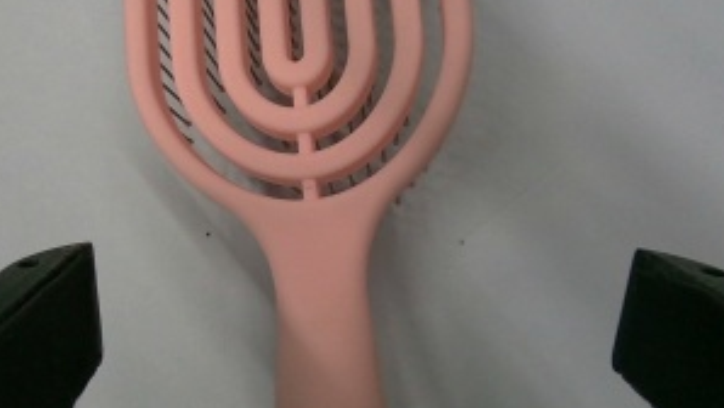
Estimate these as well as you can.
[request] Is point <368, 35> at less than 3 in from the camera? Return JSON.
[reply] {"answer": false}
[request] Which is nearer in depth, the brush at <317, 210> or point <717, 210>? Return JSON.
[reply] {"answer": "brush at <317, 210>"}
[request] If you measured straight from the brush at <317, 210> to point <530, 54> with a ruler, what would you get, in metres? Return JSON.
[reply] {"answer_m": 0.076}
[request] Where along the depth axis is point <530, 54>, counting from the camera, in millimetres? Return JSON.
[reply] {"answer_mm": 146}
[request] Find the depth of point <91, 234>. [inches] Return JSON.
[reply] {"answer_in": 5.3}
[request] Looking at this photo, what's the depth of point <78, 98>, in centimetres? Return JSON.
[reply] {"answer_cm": 14.1}
